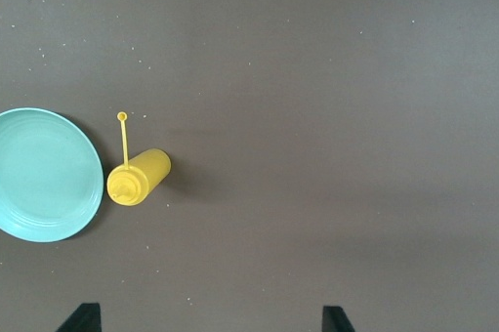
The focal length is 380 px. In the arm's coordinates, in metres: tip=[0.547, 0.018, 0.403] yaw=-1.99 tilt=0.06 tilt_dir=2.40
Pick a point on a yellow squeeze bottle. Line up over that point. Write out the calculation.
Yellow squeeze bottle: pixel (134, 179)
Where the gripper would land: (234, 170)
Error right in the image ≈ -0.107 m
Error up in the image ≈ 0.015 m (as if seen from straight overhead; perspective puts the point's pixel below the landing spot)
Image right, in the arm's axes = (cos(yaw), sin(yaw)) = (cos(-1.99), sin(-1.99)) = (-0.407, -0.913)
Image up, in the arm's axes = (-sin(yaw), cos(yaw)) = (0.913, -0.407)
Move = error right × image right + error up × image up = -0.107 × (-0.407, -0.913) + 0.015 × (0.913, -0.407) = (0.057, 0.092) m
Goal = tip + move = (0.547, 0.018) + (0.057, 0.092) = (0.604, 0.110) m
Distance to move = √(0.057² + 0.092²) = 0.108 m
Already lined up (within 0.02 m)? 0.108 ≥ 0.02, so no
